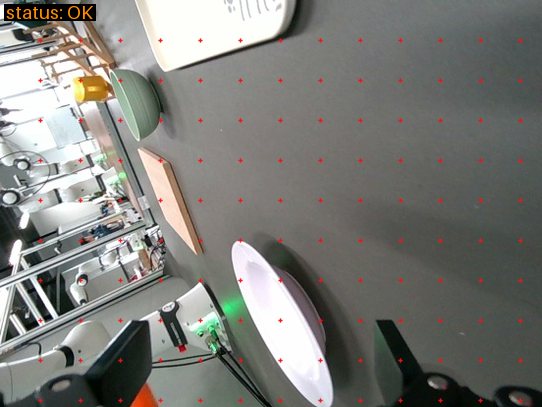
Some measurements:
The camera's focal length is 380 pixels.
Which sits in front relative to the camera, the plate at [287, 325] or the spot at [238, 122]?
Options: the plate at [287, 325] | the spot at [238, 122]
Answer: the spot at [238, 122]
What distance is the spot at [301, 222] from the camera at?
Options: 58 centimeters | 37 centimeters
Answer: 37 centimeters
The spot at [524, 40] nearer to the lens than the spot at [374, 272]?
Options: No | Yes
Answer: Yes
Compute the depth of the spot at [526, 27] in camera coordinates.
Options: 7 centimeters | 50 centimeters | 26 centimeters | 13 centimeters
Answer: 13 centimeters
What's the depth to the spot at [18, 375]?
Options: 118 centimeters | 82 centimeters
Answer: 82 centimeters
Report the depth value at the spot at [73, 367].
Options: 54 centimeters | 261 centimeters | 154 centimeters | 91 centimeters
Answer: 91 centimeters
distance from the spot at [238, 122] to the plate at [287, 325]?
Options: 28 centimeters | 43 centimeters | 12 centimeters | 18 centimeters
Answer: 28 centimeters
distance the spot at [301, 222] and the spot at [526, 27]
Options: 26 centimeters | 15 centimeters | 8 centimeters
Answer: 26 centimeters
